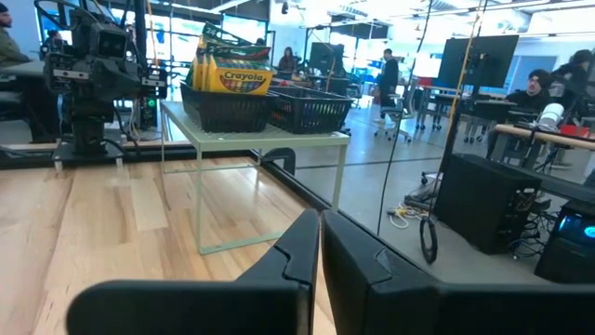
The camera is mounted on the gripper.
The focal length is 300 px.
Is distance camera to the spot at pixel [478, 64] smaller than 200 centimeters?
no
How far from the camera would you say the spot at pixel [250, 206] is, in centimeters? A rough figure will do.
55
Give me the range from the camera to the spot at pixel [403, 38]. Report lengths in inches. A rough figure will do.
183
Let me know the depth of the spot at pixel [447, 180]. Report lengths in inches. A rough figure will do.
95
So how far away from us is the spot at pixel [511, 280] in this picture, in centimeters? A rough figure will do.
187
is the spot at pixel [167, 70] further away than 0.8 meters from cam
no
